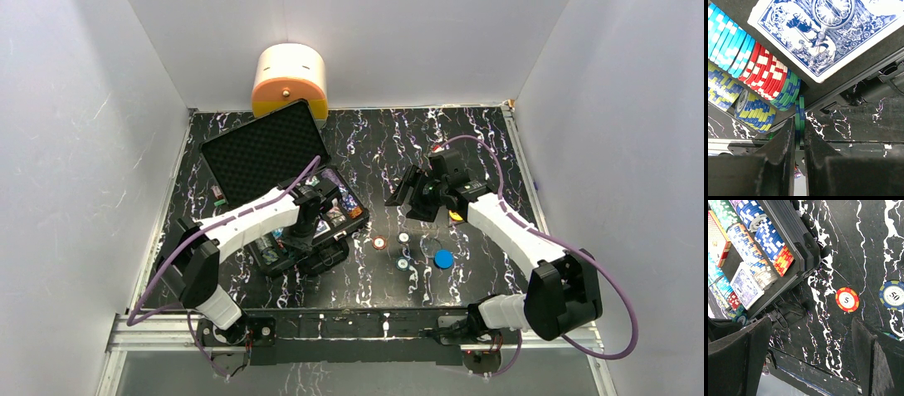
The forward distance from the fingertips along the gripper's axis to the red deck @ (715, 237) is 0.217 metres.
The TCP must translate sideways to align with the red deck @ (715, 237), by 0.182 metres to the left.
